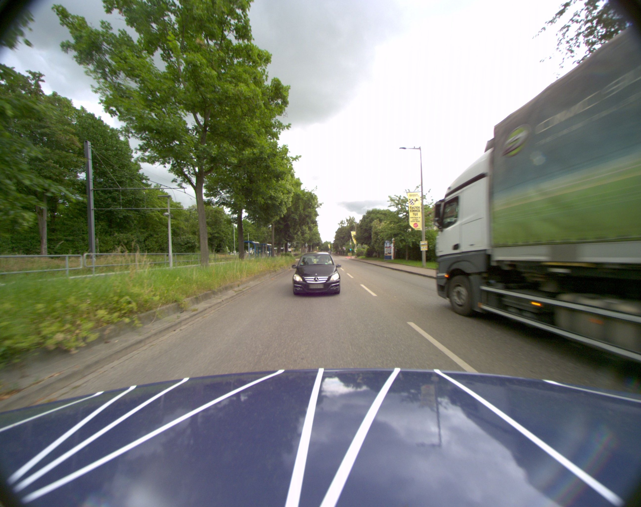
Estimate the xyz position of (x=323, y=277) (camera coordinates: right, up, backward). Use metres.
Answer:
(0.05, -0.74, -7.83)

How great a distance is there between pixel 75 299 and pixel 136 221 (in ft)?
106

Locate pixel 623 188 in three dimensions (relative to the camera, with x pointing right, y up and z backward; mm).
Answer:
(3241, 723, -2418)

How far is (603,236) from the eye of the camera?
8.52 ft

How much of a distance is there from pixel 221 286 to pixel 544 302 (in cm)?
860

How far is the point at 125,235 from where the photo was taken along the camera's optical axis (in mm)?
23541

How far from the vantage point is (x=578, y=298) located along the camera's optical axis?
11.5 feet

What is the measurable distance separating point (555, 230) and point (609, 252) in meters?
0.63

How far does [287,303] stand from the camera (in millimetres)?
7571

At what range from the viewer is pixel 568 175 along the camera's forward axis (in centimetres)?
296

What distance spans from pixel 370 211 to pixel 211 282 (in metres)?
41.4

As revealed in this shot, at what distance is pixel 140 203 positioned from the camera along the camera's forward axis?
23960 millimetres

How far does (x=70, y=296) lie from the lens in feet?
11.8

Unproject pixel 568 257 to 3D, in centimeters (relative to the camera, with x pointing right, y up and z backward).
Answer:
(328, -2, -299)

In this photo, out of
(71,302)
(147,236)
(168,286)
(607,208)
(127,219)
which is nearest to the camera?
(607,208)

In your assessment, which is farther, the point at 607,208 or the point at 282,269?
the point at 282,269

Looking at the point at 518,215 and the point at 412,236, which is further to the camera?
the point at 412,236

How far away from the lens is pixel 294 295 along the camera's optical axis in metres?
7.94

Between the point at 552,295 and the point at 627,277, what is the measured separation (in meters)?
1.43

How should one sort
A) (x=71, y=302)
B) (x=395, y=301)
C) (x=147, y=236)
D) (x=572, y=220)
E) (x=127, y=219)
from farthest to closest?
(x=147, y=236)
(x=127, y=219)
(x=395, y=301)
(x=71, y=302)
(x=572, y=220)

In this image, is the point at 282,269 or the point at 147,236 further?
the point at 147,236

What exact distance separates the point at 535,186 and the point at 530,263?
1212 mm

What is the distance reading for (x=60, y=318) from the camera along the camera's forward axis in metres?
3.33
